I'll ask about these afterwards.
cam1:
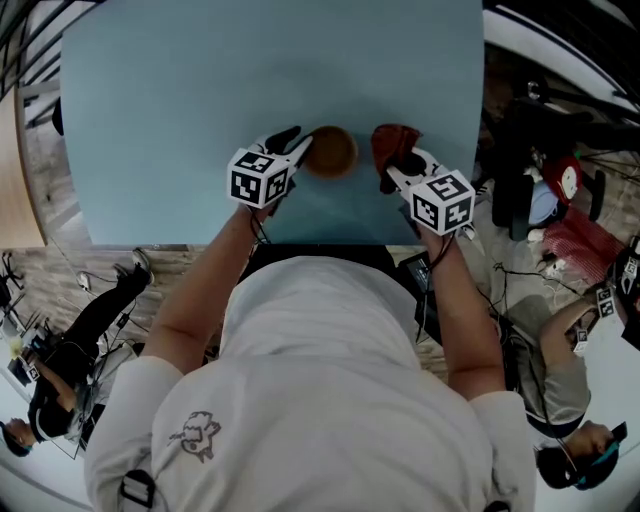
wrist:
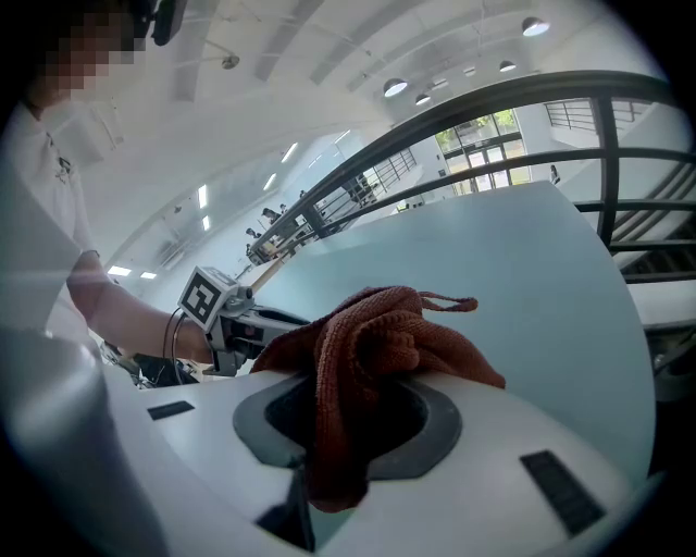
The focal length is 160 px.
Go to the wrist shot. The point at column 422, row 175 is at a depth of 5.41 m.
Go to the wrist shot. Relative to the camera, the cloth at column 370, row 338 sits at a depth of 0.08 m.
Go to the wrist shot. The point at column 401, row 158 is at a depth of 4.80 m.
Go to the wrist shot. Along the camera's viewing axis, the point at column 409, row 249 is 0.35 m out.
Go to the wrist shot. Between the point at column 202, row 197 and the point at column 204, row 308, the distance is 4.45 m.
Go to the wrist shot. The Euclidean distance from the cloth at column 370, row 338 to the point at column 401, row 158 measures 6.62 m.
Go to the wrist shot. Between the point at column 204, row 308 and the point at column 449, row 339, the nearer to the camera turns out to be the point at column 449, row 339.
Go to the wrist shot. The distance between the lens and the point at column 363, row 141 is 4.17 m.
